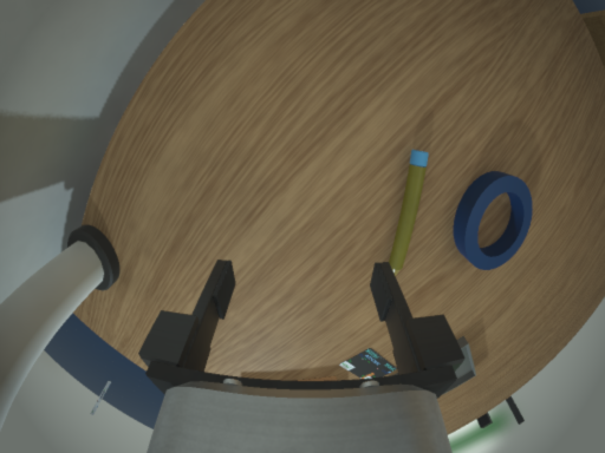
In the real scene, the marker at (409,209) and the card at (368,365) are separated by 24.3 cm, point to point.
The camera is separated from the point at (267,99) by 18.5 cm.
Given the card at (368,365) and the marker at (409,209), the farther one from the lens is the card.
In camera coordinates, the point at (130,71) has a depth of 20.7 cm.
